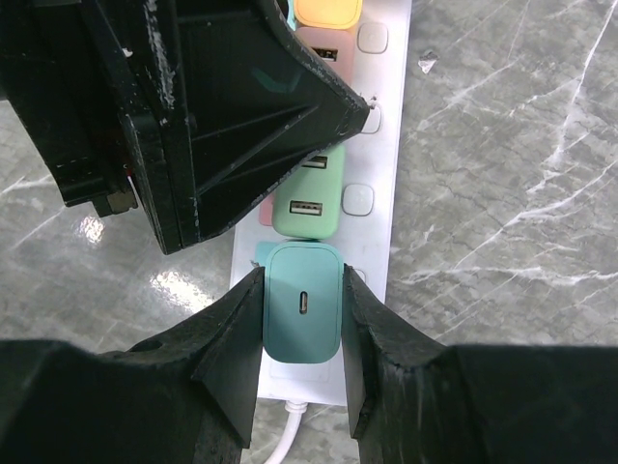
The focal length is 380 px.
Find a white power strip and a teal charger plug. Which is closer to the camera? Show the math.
White power strip: pixel (361, 239), depth ≈ 18.9 cm
Teal charger plug: pixel (303, 287), depth ≈ 13.9 cm
Compare the depths: 13.9 < 18.9
Answer: teal charger plug
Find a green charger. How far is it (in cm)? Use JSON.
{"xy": [307, 200], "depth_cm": 14.4}
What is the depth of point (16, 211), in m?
0.220
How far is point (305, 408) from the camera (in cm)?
20.1
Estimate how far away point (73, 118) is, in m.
0.083
